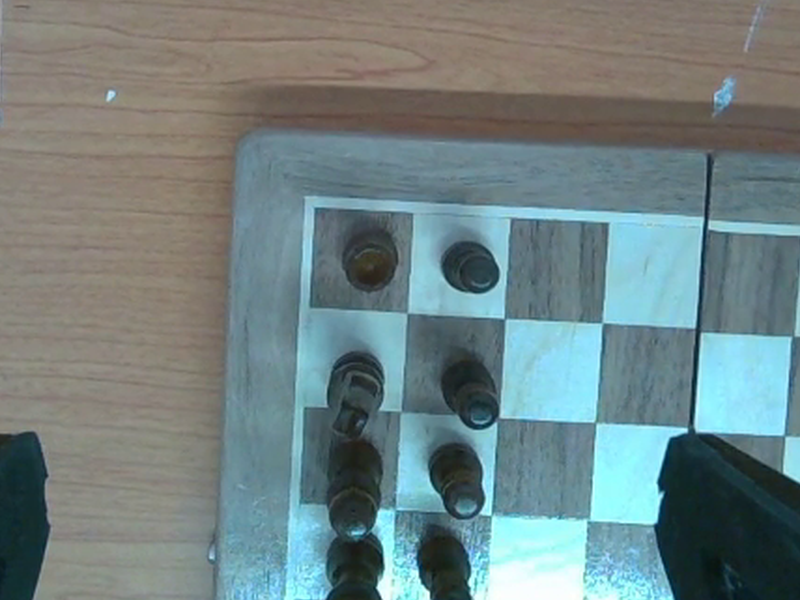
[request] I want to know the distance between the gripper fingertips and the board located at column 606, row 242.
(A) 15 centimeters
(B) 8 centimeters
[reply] A
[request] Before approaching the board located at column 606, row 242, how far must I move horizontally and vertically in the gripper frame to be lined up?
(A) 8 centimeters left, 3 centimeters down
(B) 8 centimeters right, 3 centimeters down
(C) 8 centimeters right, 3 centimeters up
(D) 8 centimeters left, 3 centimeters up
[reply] B
